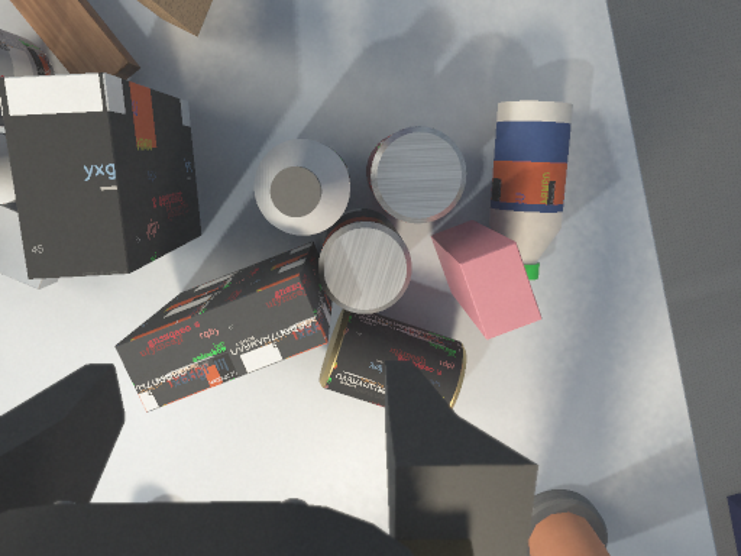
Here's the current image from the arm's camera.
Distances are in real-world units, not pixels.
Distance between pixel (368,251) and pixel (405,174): 6 cm
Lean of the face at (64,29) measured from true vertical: 90°
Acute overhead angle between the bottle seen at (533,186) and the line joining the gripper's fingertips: 87°
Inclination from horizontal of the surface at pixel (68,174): 0°
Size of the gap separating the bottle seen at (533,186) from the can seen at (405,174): 4 cm
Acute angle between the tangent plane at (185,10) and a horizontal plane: 90°
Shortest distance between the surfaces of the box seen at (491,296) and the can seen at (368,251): 3 cm
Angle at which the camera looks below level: 79°
